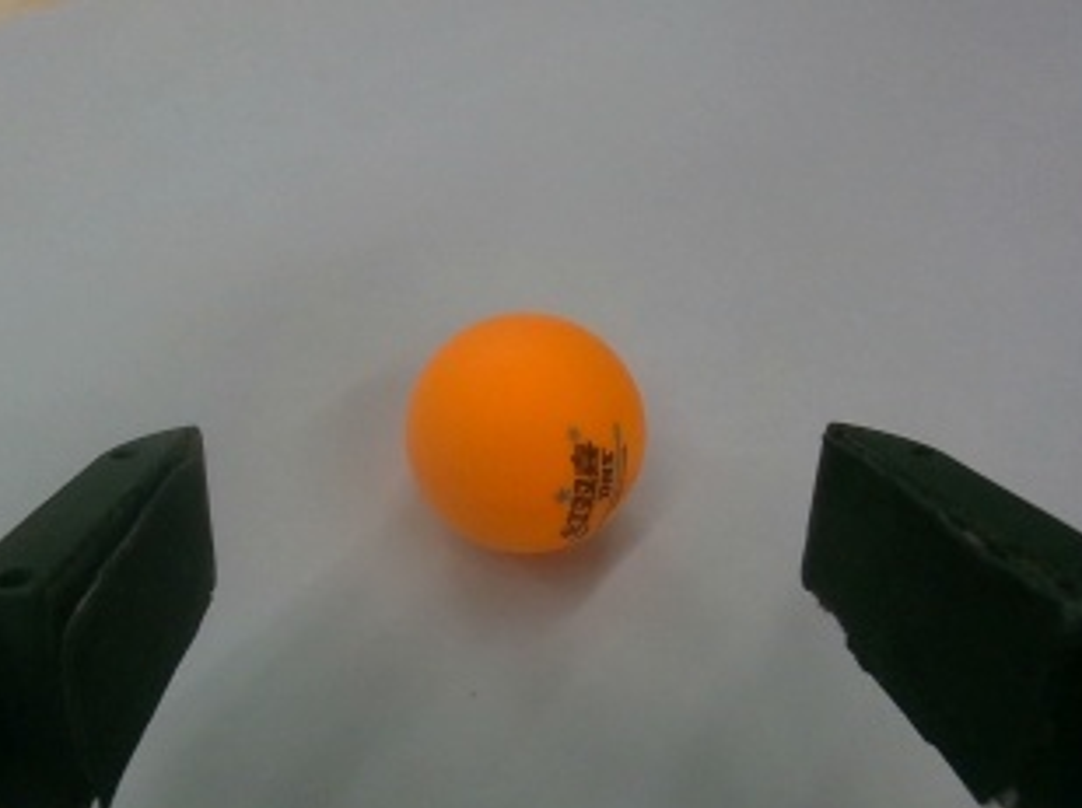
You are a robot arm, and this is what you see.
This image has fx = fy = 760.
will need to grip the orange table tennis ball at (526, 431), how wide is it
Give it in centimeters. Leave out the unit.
3.6
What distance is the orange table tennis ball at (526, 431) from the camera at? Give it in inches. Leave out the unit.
4.4
